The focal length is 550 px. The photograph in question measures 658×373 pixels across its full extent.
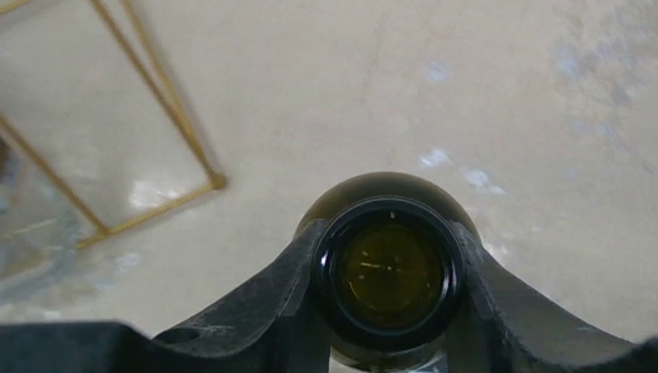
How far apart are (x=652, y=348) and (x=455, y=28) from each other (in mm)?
434

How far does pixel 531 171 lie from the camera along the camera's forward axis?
418 millimetres

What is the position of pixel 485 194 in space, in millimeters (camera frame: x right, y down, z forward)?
(123, 6, 417)

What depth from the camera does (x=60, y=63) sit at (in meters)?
0.443

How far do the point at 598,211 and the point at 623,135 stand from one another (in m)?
0.067

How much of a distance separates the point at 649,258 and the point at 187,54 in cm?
39.9

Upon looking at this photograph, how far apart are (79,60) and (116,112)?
51 mm

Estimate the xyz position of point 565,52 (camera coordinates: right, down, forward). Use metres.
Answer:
(0.196, -0.111, 0.428)

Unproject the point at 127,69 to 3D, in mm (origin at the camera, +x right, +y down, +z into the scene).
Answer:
(-155, -91, 440)

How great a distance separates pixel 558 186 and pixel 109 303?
1.150 ft

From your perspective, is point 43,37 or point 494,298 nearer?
point 494,298

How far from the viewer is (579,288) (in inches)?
15.98

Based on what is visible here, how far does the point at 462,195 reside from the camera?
418 mm

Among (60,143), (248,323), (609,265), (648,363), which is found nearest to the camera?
(648,363)

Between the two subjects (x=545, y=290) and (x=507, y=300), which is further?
(x=545, y=290)

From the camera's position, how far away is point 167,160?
0.431 metres

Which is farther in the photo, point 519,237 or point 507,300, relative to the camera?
point 519,237

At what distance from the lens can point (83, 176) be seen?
1.419 feet

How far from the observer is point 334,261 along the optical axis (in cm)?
11.1

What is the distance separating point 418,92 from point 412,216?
1.068 ft

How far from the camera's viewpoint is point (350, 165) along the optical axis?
0.424 metres

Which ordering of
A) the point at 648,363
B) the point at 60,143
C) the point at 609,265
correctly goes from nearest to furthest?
1. the point at 648,363
2. the point at 609,265
3. the point at 60,143

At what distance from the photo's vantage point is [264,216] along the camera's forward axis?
0.423 meters
